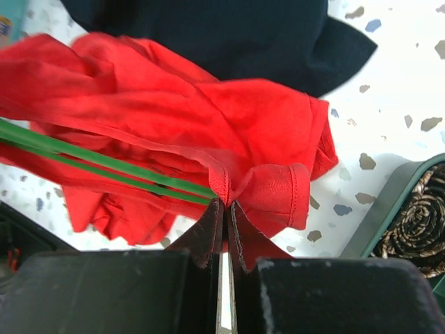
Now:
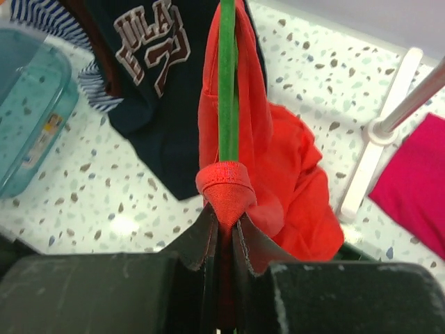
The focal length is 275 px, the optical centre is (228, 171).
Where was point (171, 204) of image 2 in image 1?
hidden
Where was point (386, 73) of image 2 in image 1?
out of view
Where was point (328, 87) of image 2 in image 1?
out of view
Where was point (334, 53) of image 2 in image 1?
out of view
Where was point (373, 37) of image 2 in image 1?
out of view
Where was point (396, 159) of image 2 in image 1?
out of view
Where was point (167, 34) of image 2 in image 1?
out of view
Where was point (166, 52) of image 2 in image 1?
out of view
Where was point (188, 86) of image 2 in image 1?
out of view
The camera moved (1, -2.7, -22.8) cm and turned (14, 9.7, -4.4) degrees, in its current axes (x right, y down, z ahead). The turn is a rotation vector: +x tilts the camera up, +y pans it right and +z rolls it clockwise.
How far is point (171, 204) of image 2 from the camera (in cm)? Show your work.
Match in image 1: hidden, so can't triangulate
Depth ≈ 55.5 cm
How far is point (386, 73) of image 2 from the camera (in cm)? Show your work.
Match in image 1: out of view, so can't triangulate
Depth ≈ 55.9 cm
